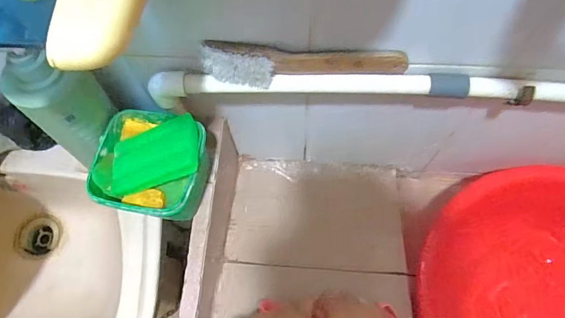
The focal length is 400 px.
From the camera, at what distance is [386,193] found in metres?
0.639

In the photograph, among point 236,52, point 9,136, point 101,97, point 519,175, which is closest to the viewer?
point 236,52

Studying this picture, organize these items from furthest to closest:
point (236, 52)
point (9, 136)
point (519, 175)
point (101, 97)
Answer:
point (519, 175) > point (9, 136) > point (101, 97) > point (236, 52)

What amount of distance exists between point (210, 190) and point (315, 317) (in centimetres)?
19.8

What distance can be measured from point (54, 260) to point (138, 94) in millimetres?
317

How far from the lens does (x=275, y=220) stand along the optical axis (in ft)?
2.031

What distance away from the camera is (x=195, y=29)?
54.2cm

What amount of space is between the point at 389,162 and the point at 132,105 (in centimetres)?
40.7

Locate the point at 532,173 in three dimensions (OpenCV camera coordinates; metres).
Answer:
(0.363, 0.021, 0.587)

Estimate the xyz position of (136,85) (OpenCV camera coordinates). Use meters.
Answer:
(-0.170, -0.085, 0.471)

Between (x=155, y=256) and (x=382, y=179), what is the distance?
36.9 cm

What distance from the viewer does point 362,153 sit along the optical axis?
66.9 centimetres

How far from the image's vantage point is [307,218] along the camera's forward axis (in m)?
0.622

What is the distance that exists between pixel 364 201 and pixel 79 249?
443mm

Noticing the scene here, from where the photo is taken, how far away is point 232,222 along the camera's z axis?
24.19 inches

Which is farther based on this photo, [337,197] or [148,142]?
[337,197]

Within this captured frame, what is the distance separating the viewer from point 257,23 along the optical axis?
551mm

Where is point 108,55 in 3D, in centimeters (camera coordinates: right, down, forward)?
(-9.6, -5.7, 22.4)

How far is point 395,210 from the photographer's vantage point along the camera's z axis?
0.621 m

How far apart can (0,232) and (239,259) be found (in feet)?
1.269

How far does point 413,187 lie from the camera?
0.719 m

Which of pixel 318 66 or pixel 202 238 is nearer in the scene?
pixel 318 66

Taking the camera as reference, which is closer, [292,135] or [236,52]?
[236,52]
